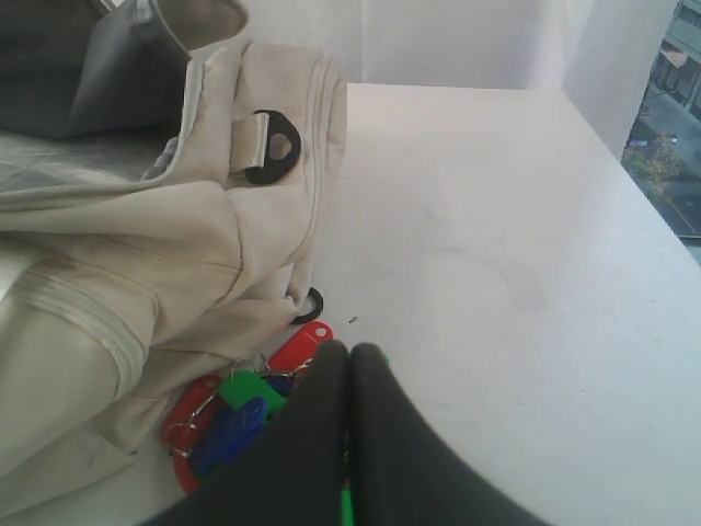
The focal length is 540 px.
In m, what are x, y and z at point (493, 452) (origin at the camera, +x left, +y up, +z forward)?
(-0.075, -0.110, 0.281)

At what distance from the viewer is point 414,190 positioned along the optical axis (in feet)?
1.606

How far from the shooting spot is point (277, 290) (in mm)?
307

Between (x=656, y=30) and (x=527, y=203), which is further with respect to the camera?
(x=656, y=30)

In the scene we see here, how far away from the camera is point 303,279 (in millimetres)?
337

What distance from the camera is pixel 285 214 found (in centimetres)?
26.4

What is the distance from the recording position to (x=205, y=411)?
0.280m

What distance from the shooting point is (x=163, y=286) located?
229 millimetres

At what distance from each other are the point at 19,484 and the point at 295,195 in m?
0.176

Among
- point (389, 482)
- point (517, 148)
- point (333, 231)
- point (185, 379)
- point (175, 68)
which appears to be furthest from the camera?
point (517, 148)

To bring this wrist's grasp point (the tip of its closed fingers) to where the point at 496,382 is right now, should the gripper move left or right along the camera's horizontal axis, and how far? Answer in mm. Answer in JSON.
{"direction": "right", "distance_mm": 87}

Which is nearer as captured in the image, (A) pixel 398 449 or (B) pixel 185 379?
(A) pixel 398 449

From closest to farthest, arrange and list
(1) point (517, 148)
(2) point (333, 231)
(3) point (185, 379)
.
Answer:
(3) point (185, 379) < (2) point (333, 231) < (1) point (517, 148)

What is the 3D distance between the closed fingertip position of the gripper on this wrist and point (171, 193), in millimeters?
142

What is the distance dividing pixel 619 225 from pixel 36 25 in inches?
20.21

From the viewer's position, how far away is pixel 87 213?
8.51 inches

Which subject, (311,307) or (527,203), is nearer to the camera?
(311,307)

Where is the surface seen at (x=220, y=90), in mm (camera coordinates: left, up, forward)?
(73, 84, 307)

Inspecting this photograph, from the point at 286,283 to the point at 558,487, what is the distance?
0.176 metres

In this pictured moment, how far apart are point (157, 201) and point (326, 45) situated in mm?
582

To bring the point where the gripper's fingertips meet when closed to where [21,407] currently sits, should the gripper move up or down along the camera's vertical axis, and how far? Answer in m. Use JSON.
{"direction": "down", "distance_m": 0.031}

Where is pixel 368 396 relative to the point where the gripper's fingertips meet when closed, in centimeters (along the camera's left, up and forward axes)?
(-0.4, 0.5, -2.7)

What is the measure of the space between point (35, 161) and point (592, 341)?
1.269 feet

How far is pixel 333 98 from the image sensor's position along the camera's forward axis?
13.77 inches

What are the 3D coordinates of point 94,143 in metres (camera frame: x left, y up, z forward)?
(0.179, 0.068, 0.384)

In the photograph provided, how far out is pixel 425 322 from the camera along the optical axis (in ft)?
1.166

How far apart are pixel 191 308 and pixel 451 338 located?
17.7 centimetres
